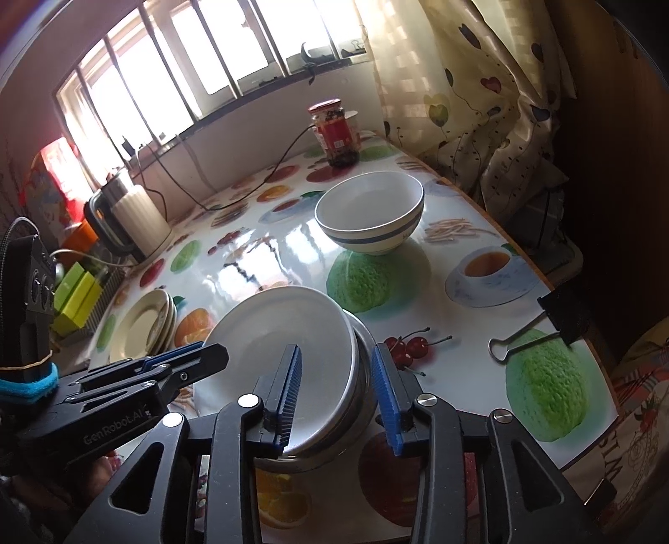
Seen from the camera, which is farther off, pixel 410,257 or pixel 129,255?
=> Pixel 129,255
Seen from the camera, which is farther off, pixel 148,275 or pixel 503,419?
=> Pixel 148,275
Seen from the camera, which is farther off, pixel 361,263 or pixel 116,252?
=> Pixel 116,252
Range to pixel 549,336? A rough figure will do.
=> 15 cm
Not the pixel distance, the real one: how far is pixel 549,336 from pixel 116,252? A rough figure will do.
=> 72 cm
How far is pixel 361,263 to pixel 148,275? A rough figure will do.
=> 49 cm
